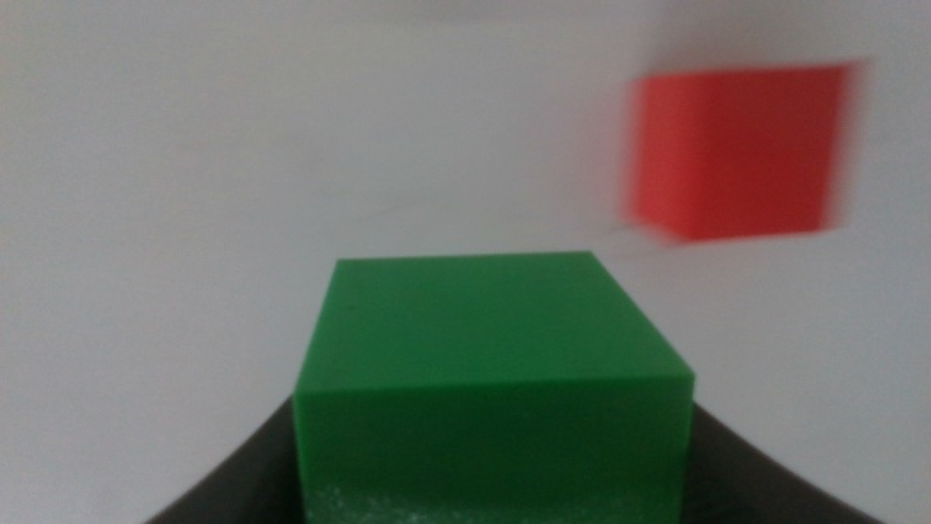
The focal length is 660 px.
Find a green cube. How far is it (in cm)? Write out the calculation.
Position in the image: (492, 393)
Opposite edges: (297, 386), (691, 388)
Size in the image = sqrt((691 - 297)^2 + (388 - 386)^2) = 394 px
Real size: about 5.1 cm
Distance from the camera = focal length * real size / size in the image = 660 * 5.1 / 394 = 8.5 cm
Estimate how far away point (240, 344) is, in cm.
23.6
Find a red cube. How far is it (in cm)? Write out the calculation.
Position in the image: (738, 128)
Opposite edges: (636, 158), (840, 148)
Size in the image = sqrt((840 - 636)^2 + (158 - 148)^2) = 204 px
Real size: about 6.2 cm
Distance from the camera = focal length * real size / size in the image = 660 * 6.2 / 204 = 20.1 cm
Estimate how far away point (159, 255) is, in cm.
22.6
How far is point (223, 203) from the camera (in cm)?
22.4
